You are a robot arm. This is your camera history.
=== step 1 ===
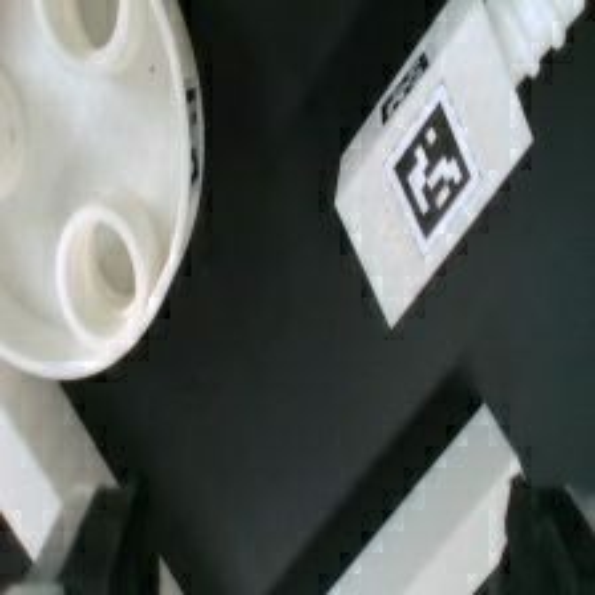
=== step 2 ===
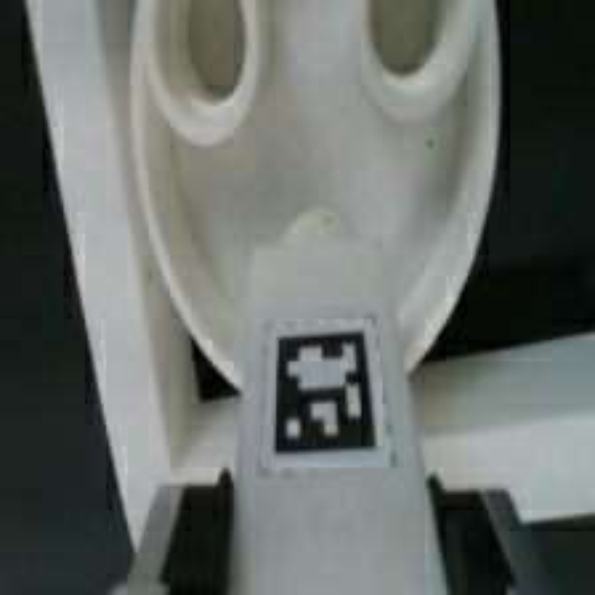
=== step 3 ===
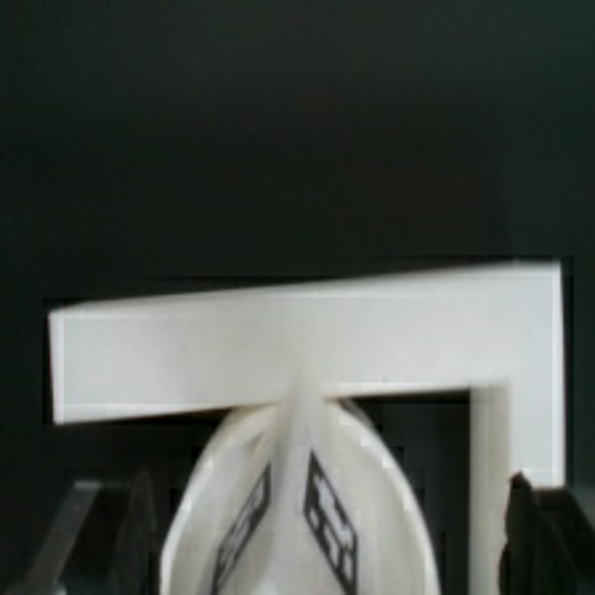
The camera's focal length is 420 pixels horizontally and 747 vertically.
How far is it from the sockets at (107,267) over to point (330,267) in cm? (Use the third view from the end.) approx. 9.6 centimetres
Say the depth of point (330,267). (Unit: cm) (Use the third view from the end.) approx. 18.9 centimetres
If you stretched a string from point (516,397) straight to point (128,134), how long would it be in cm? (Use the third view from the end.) approx. 18.7 centimetres
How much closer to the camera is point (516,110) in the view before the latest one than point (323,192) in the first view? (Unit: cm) 4.3 centimetres
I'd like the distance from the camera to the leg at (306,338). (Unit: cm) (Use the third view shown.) approx. 14.1 centimetres
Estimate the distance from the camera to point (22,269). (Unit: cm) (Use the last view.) approx. 16.2 centimetres
